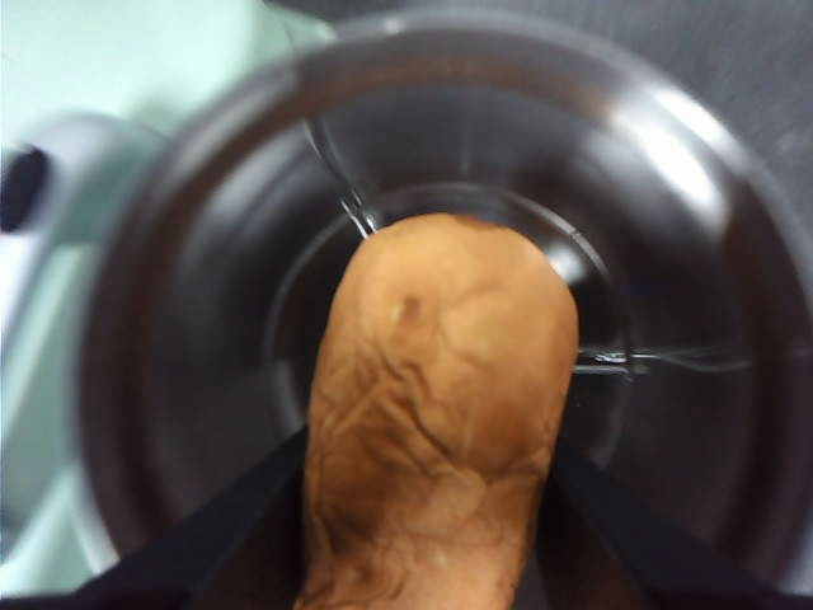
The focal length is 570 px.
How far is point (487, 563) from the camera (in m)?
0.088
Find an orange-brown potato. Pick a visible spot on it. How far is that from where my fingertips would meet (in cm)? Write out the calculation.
Where the fingertips would meet: at (421, 440), depth ~ 12.3 cm
Orange-brown potato: at (438, 407), depth ~ 8.4 cm
Ahead = object depth - fingertip depth = 8.4 - 12.3 = -3.9 cm
Right of the fingertips ~ 0.2 cm
Down from the fingertips ~ -1.4 cm
Total distance = sqrt(ahead**2 + right**2 + down**2) = sqrt((-3.9)**2 + 0.2**2 + (-1.4)**2) = 4.1 cm
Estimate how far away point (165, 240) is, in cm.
13.9
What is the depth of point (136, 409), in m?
0.133
